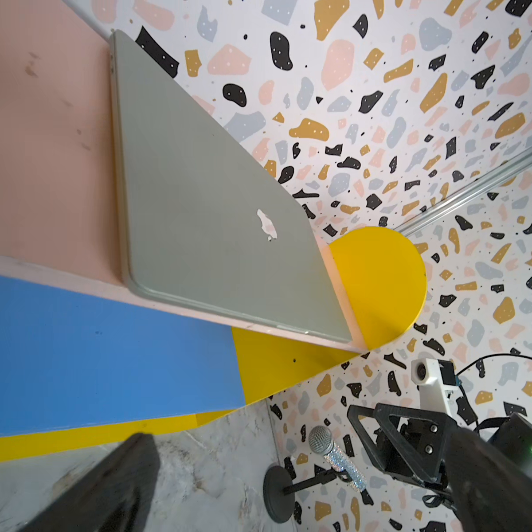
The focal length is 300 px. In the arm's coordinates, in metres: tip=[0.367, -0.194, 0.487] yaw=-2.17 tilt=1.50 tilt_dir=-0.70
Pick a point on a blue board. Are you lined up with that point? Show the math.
Blue board: pixel (8, 357)
Going straight down, the gripper lands at: (166, 501)
Error right in the picture: about -0.063 m
Error up in the picture: about 0.157 m
Picture right, in the arm's axes = (cos(yaw), sin(yaw)) = (cos(-2.17), sin(-2.17)) = (-0.564, -0.826)
Picture up, in the arm's axes = (-sin(yaw), cos(yaw)) = (0.826, -0.564)
Move = error right * picture right + error up * picture up = -0.063 * (-0.564, -0.826) + 0.157 * (0.826, -0.564) = (0.165, -0.037) m
New position = tip + move = (0.367, -0.194) + (0.165, -0.037) = (0.532, -0.231) m
Length of the move = sqrt(0.165^2 + (-0.037)^2) = 0.169 m
Lined up (within 0.02 m)? 0.169 >= 0.02, so no
